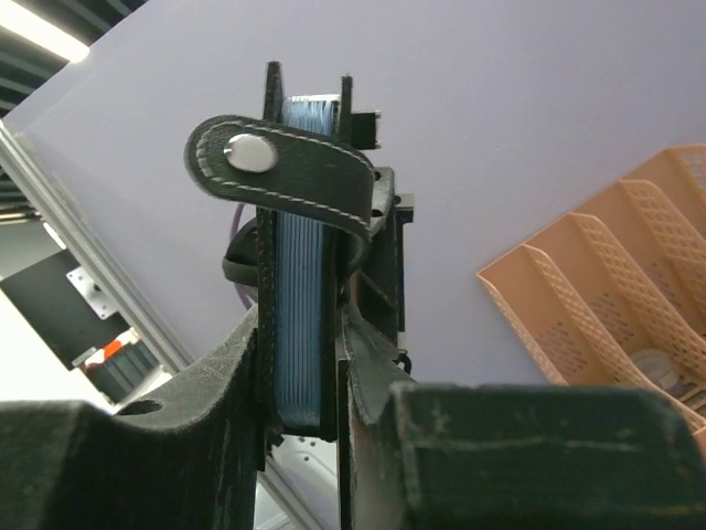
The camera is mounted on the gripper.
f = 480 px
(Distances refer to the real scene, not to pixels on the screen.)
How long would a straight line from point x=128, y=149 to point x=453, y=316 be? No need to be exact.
57 cm
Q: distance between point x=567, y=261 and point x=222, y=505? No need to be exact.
74 cm
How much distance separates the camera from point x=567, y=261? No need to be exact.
73 cm
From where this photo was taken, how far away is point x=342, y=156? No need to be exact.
11 cm
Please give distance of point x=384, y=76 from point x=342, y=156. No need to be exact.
64 cm
